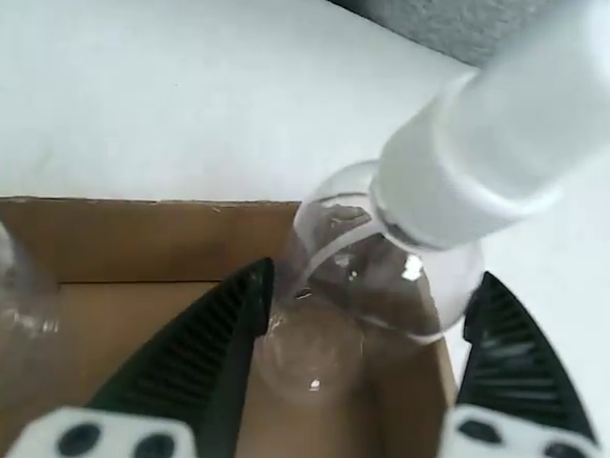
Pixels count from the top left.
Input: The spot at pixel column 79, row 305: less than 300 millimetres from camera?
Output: yes
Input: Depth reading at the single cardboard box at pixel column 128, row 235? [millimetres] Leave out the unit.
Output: 163
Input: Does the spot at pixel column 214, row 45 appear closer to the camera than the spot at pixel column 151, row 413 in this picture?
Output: no
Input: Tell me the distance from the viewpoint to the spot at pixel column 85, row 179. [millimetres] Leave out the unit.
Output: 200
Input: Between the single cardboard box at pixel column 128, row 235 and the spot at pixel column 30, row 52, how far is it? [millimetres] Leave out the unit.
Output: 133
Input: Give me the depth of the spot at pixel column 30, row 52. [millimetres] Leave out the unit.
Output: 230
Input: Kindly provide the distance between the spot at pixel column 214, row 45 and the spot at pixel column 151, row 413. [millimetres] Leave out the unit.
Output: 222
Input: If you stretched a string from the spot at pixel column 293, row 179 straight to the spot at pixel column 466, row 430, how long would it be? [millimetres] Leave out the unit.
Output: 160
